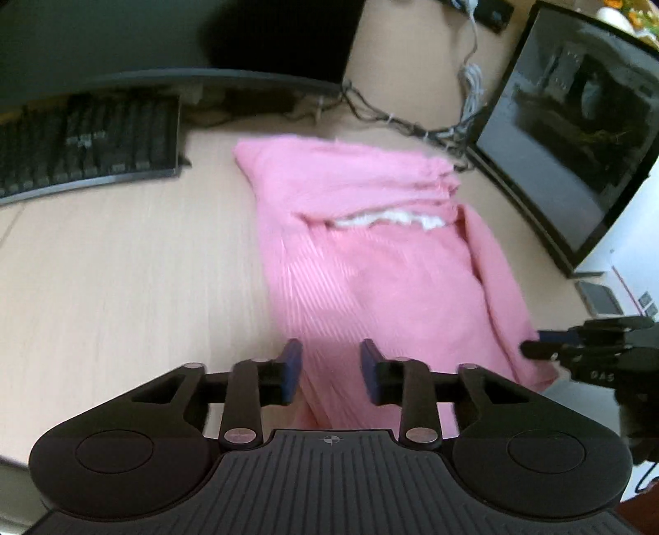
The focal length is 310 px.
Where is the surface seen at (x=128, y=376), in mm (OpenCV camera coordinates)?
(-127, 62, 157)

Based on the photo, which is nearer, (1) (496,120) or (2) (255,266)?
(2) (255,266)

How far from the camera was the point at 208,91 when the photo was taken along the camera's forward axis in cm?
40.6

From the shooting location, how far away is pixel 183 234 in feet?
0.795

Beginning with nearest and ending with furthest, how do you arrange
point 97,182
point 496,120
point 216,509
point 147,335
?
point 216,509, point 147,335, point 97,182, point 496,120

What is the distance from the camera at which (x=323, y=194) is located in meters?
0.275

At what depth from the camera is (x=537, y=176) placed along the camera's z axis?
1.384 ft

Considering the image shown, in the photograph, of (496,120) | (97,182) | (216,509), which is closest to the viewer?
(216,509)

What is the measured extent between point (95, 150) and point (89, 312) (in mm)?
184

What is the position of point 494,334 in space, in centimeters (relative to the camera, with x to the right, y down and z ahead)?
(14.9, 5.2, 25.3)

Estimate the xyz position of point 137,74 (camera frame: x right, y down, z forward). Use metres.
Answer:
(-0.202, -0.211, 0.225)

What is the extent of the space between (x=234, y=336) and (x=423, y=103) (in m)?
0.572

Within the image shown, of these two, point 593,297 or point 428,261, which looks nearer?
point 428,261

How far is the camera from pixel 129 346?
170 millimetres

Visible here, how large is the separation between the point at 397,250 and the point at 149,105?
0.321 m

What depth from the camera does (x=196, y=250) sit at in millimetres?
236

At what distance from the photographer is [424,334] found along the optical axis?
235 millimetres

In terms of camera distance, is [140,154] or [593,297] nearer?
[140,154]

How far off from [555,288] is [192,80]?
0.528m

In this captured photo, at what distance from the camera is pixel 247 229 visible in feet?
0.874

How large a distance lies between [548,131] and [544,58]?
147 mm

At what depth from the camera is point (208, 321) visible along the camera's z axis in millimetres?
201

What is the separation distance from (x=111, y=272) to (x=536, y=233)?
58.0 cm
